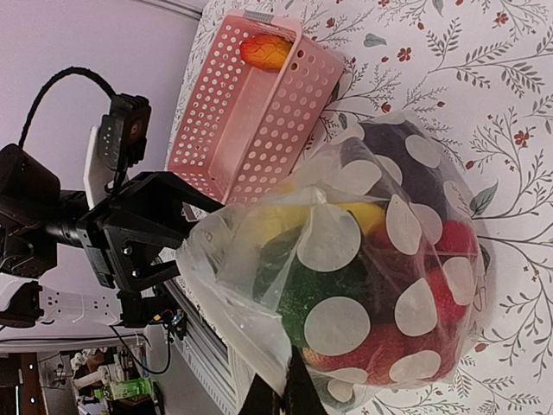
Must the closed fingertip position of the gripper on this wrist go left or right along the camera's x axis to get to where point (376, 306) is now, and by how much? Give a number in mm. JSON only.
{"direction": "right", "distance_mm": 37}

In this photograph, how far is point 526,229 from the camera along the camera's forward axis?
167 millimetres

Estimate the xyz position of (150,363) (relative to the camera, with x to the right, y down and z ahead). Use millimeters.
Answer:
(-430, 531, 835)

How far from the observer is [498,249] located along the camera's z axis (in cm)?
18.4

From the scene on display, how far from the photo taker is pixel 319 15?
13.41 inches

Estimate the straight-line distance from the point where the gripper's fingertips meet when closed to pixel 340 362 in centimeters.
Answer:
2.4

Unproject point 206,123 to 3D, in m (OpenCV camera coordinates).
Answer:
(-0.119, -0.137, 0.467)

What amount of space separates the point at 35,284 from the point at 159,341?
0.44m

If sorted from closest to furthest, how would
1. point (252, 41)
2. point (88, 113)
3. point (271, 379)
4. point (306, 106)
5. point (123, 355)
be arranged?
1. point (271, 379)
2. point (306, 106)
3. point (252, 41)
4. point (88, 113)
5. point (123, 355)

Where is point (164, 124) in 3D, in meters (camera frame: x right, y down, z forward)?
(-0.316, -0.229, 0.760)

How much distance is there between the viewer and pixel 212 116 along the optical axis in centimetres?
46.7

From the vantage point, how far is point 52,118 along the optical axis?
562 millimetres

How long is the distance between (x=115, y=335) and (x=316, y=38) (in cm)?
97.6

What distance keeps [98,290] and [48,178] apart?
0.72m

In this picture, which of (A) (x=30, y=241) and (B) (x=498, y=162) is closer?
(B) (x=498, y=162)

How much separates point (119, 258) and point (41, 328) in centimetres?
82.2

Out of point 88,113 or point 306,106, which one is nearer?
point 306,106

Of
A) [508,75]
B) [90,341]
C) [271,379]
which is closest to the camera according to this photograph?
[271,379]

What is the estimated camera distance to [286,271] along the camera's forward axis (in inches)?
4.00

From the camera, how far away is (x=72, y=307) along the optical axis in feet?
1.48

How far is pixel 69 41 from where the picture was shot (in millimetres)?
528

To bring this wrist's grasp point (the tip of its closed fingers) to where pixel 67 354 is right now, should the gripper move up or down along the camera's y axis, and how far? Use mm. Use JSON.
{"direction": "down", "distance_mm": 485}

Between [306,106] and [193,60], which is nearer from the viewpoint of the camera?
[306,106]

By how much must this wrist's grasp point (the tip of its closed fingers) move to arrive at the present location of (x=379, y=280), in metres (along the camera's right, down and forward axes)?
(0.039, -0.023, 0.017)

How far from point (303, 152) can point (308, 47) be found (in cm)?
12.9

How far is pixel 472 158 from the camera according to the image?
204 mm

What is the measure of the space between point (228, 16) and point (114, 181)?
308mm
